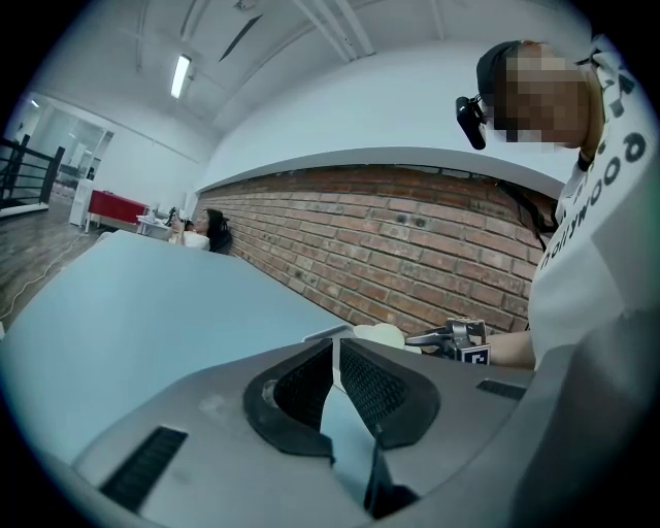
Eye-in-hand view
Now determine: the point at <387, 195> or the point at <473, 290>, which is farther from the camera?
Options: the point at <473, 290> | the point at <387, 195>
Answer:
the point at <387, 195>
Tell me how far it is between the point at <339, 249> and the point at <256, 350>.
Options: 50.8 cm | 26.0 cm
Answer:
50.8 cm
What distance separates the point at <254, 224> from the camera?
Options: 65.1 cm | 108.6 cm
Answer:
108.6 cm
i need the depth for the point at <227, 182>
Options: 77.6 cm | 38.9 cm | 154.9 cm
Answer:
154.9 cm
